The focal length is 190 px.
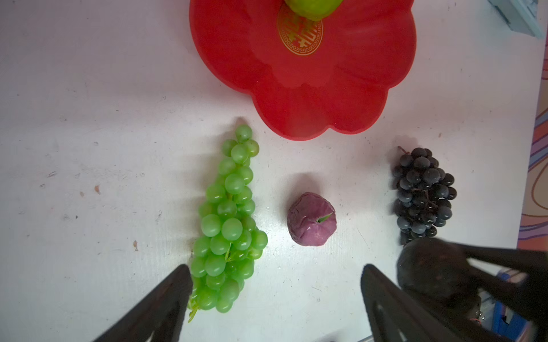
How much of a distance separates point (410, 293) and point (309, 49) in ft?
0.86

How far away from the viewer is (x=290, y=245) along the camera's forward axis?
0.26m

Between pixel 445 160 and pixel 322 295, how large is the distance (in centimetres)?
30.8

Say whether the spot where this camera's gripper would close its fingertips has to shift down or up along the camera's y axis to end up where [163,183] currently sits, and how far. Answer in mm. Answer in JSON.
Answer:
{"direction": "up", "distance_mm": 36}

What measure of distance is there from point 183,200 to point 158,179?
3.2cm

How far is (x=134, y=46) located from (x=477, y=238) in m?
0.66

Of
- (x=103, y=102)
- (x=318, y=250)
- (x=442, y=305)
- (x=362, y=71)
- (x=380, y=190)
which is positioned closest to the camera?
(x=442, y=305)

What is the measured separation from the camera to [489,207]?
407 mm

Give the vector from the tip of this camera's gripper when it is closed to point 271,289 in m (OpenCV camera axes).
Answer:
(-0.005, 0.104, 0.165)

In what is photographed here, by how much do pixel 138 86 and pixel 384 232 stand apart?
1.248ft

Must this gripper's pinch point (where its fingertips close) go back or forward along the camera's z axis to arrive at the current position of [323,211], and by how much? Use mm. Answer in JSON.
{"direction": "forward", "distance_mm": 116}

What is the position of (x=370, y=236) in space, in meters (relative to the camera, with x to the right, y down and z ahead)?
(0.153, 0.101, 0.306)

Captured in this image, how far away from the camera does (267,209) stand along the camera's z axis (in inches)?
9.57

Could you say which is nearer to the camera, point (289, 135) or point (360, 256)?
point (289, 135)

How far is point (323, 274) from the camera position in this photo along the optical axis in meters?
0.29

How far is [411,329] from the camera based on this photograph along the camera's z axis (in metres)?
0.06

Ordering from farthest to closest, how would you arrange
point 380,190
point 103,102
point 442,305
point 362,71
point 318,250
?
point 380,190
point 318,250
point 362,71
point 103,102
point 442,305

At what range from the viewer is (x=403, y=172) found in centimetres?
28.9

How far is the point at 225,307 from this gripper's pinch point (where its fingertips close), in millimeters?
128

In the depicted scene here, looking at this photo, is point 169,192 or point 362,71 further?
point 362,71

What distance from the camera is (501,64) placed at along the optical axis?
1.177 feet

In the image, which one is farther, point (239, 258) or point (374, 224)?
point (374, 224)

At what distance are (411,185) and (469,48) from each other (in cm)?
25.7

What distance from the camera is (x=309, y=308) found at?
285mm

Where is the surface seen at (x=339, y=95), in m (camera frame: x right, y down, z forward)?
(0.082, -0.087, 0.243)

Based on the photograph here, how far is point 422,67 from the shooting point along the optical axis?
11.71 inches

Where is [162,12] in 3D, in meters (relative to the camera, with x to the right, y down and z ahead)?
(-0.107, -0.140, 0.183)
